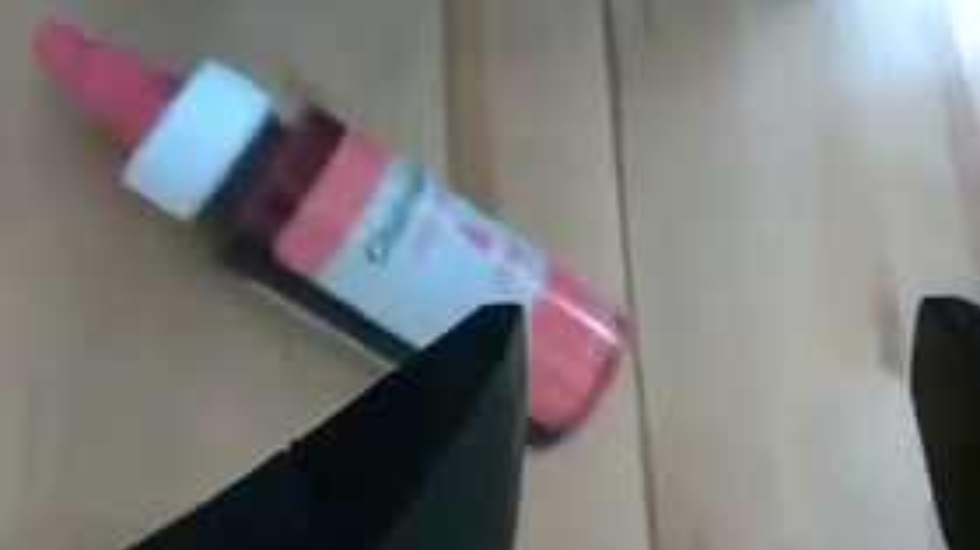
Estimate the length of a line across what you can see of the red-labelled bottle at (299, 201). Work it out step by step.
Actual size ≈ 11.7 cm
Opposite edges: (36, 43), (606, 386)
Size in the image = √((606 - 36)² + (386 - 43)²) = 665 px
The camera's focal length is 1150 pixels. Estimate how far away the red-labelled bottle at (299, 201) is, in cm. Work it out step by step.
Distance from the camera = focal length · actual size / size in the image = 1150 · 11.7 / 665 = 20.2 cm
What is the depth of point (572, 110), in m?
0.27
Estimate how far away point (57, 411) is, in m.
0.20
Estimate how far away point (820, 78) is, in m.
0.32
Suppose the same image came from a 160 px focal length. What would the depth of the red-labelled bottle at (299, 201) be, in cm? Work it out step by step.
Distance from the camera = focal length · actual size / size in the image = 160 · 11.7 / 665 = 2.8 cm
